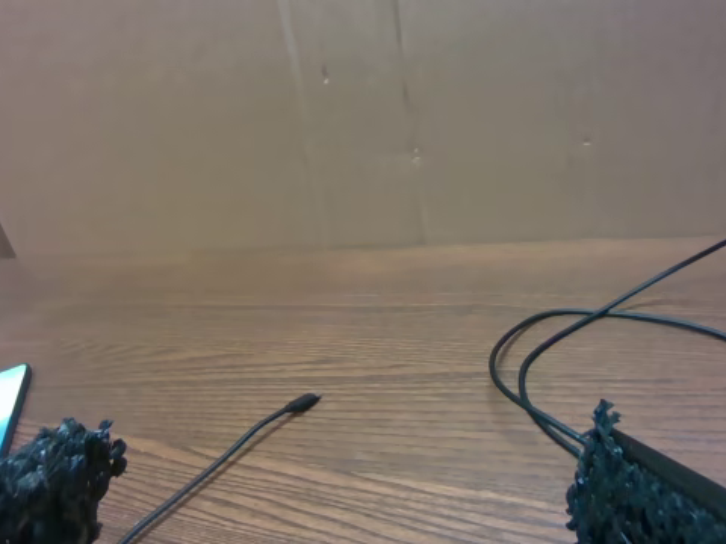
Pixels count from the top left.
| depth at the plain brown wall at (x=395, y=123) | 0.601 meters |
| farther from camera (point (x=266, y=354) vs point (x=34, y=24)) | point (x=34, y=24) |
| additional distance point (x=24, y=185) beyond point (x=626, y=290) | 0.384 meters |
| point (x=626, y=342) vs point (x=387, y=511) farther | point (x=626, y=342) |
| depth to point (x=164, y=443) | 0.384 meters |
